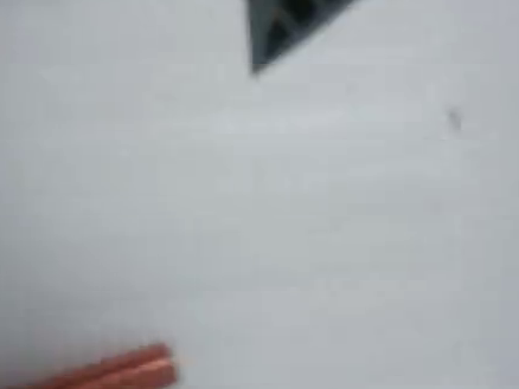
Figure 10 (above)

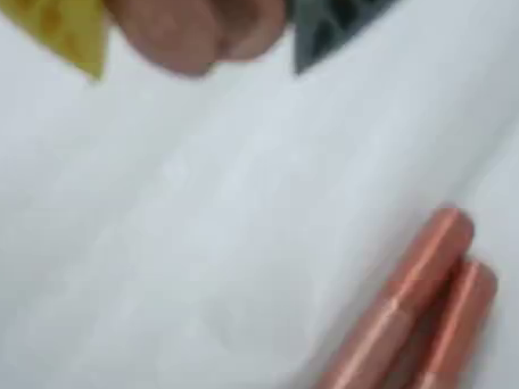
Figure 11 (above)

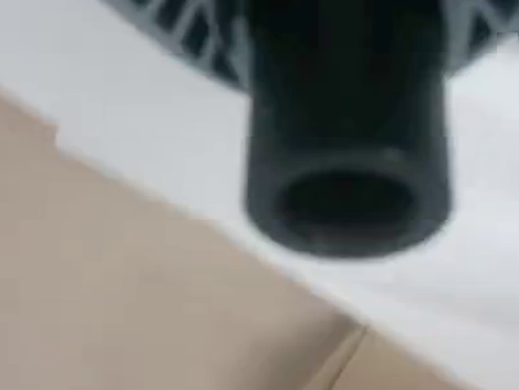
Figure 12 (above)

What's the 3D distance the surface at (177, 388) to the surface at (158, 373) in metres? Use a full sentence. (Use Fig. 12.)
The 3D distance between the surface at (177, 388) and the surface at (158, 373) comes to 0.011 m.
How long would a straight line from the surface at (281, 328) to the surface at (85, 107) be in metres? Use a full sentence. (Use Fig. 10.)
The estimated distance from the surface at (85, 107) to the surface at (281, 328) is 0.124 m.
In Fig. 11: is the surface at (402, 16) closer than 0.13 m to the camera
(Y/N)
N
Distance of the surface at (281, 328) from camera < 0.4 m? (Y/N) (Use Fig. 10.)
Y
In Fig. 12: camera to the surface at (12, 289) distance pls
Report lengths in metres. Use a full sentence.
The estimated depth of the surface at (12, 289) from the camera is 0.295 m.
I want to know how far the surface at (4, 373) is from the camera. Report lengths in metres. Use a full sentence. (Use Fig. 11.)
The estimated depth of the surface at (4, 373) from the camera is 0.277 m.
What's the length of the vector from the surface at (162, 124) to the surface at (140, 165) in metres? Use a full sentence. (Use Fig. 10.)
A string stretched from the surface at (162, 124) to the surface at (140, 165) would measure 0.020 m.
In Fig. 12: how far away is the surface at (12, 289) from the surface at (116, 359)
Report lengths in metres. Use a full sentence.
The distance from the surface at (116, 359) to the surface at (12, 289) is 0.062 m.
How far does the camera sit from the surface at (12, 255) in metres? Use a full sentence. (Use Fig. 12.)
In camera coordinates, the surface at (12, 255) has a depth of 0.304 m.
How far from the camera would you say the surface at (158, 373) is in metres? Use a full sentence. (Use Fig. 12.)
The camera sees the surface at (158, 373) at a depth of 0.286 m.
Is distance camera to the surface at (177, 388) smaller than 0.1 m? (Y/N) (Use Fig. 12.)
N
